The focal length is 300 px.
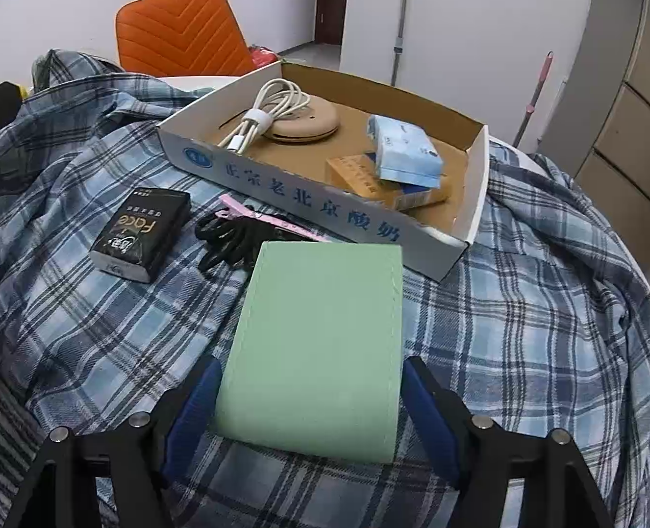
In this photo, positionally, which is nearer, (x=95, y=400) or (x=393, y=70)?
(x=95, y=400)

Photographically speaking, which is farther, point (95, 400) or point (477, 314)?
point (477, 314)

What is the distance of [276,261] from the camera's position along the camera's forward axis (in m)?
0.137

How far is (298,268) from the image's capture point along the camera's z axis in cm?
13.5

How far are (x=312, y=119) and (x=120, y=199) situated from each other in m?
0.183

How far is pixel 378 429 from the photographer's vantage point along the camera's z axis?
0.095 meters

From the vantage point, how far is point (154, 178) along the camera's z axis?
220mm

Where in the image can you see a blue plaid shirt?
[530, 306]

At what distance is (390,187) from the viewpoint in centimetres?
19.4

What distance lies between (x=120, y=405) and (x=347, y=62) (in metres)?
1.430

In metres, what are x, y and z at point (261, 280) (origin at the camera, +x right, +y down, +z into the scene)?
(-0.029, 0.007, 0.133)

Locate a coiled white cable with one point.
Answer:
(260, 116)

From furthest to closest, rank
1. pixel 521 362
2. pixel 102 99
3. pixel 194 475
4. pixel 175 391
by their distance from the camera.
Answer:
pixel 102 99, pixel 521 362, pixel 194 475, pixel 175 391

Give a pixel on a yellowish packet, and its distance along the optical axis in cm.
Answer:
(358, 174), 19.8 cm

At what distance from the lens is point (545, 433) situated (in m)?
0.122

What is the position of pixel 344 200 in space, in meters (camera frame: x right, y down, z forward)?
(0.011, -0.036, 0.166)

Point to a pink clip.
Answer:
(282,222)

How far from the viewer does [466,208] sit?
195 mm

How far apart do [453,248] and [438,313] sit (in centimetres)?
4.0

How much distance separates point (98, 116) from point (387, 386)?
0.362m

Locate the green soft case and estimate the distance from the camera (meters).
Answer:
[318,345], 0.115 meters

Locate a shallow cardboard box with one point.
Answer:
(471, 188)

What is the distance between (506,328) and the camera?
16.5 centimetres
